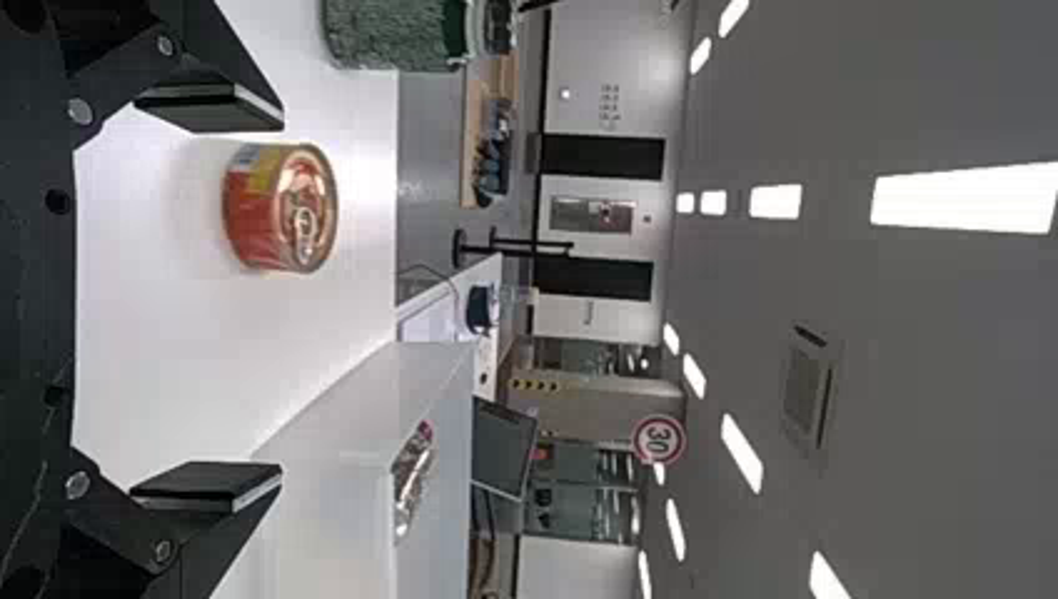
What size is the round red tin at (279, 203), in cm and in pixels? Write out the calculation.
Real size ≈ 6.8 cm
Edge pixels: (279, 146), (279, 270)
Apparent size = 270 - 146 = 124 px
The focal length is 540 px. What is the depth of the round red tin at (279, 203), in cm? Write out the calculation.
Depth = focal length × real size / apparent size = 540 × 6.8 / 124 = 29.6 cm
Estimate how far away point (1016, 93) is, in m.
2.265
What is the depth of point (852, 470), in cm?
324.9
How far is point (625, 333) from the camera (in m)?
8.786
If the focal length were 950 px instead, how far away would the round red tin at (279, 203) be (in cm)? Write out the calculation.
Depth = focal length × real size / apparent size = 950 × 6.8 / 124 = 52.1 cm
